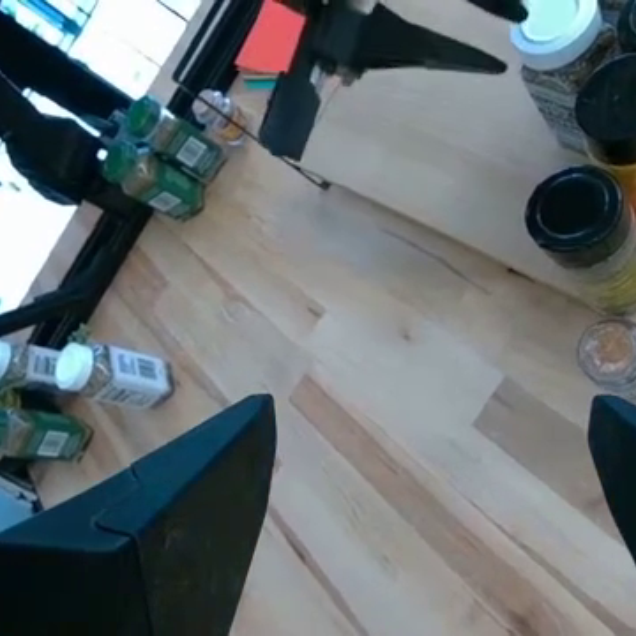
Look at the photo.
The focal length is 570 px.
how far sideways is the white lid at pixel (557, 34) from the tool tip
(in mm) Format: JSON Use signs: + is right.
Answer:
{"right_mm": 79}
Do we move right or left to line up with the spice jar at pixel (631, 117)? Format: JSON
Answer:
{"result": "right"}
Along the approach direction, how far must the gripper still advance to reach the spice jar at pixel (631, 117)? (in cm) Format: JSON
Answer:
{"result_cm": 17.2}
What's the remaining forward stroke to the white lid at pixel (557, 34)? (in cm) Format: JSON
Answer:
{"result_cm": 22.7}
